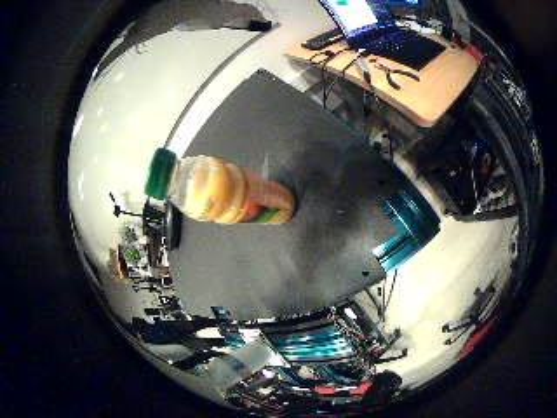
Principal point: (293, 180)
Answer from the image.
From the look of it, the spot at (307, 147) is 252 millimetres from the camera.
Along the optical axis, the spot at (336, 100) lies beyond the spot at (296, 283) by 890 millimetres.
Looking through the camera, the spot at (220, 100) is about 624 millimetres away.
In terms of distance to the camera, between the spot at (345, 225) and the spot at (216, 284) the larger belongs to the spot at (216, 284).
